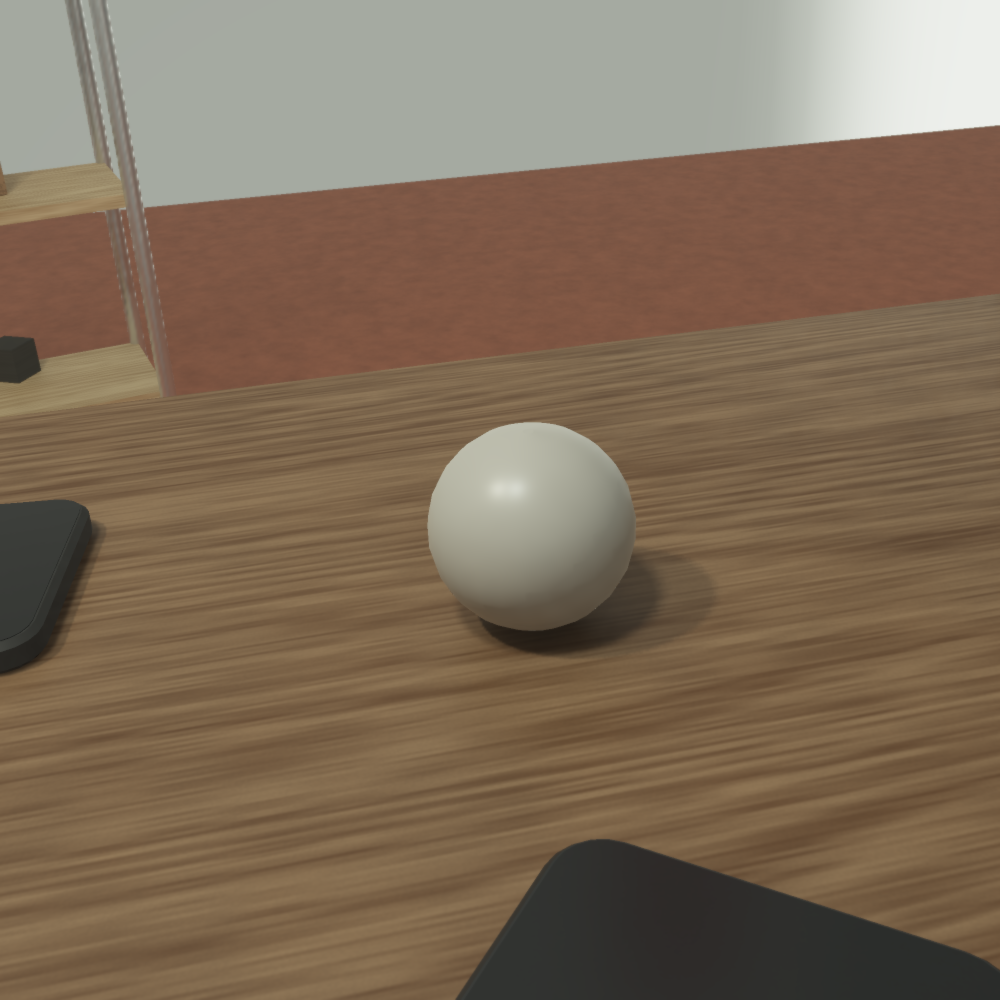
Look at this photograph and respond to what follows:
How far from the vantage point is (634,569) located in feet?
1.017

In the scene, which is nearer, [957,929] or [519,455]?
[957,929]

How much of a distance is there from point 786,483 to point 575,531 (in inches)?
4.27

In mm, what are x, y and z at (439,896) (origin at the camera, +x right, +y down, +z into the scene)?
(-10, 69, 216)

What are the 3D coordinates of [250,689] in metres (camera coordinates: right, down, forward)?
(-0.054, 0.041, 0.272)

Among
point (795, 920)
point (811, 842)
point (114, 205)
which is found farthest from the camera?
point (114, 205)

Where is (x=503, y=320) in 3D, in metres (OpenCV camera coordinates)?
(0.009, -0.470, 3.259)

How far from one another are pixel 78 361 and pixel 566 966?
1603mm

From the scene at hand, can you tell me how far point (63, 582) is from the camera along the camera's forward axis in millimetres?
306

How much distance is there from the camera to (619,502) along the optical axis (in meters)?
0.270

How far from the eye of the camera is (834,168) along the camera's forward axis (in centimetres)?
458.6

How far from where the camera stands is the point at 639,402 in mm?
403

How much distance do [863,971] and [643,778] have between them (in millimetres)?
62

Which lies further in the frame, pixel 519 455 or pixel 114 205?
pixel 114 205

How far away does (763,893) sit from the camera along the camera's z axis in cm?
20.2

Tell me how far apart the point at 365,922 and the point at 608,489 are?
0.104m

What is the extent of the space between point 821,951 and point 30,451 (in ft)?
0.955

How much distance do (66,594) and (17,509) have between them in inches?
1.65

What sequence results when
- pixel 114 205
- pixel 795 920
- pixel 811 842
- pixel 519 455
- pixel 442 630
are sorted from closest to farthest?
pixel 795 920 < pixel 811 842 < pixel 519 455 < pixel 442 630 < pixel 114 205

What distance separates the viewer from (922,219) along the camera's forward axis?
3.934 m

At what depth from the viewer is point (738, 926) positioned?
196mm

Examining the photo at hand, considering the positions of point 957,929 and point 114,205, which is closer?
point 957,929

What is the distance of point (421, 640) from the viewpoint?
0.286 meters
